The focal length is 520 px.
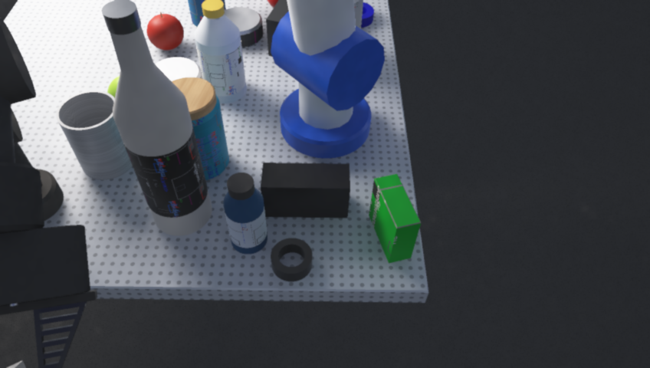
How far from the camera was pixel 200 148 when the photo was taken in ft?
2.190

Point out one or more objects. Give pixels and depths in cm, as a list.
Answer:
- bottle (245, 214): 58.7 cm
- mug (96, 140): 66.4 cm

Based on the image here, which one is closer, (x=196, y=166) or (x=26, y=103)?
(x=196, y=166)

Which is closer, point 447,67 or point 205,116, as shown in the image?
point 205,116

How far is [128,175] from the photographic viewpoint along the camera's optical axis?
2.382 feet

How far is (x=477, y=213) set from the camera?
5.743 feet

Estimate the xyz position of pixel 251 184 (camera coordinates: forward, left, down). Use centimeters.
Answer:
(57.5, 8.2, 0.0)

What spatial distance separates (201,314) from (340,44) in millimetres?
1089

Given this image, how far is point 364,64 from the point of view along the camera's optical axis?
66.3 cm

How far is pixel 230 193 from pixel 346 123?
0.803ft

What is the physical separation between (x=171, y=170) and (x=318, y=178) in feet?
0.589

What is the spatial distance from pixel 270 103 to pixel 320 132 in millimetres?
132

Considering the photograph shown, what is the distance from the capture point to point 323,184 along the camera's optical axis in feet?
2.109

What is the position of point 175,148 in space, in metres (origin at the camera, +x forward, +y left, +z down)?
(0.553, 0.159, -0.038)

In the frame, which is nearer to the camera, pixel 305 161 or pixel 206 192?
pixel 206 192

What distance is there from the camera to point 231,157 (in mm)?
752

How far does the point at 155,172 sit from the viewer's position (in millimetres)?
568

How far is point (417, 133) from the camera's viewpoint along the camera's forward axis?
1988mm
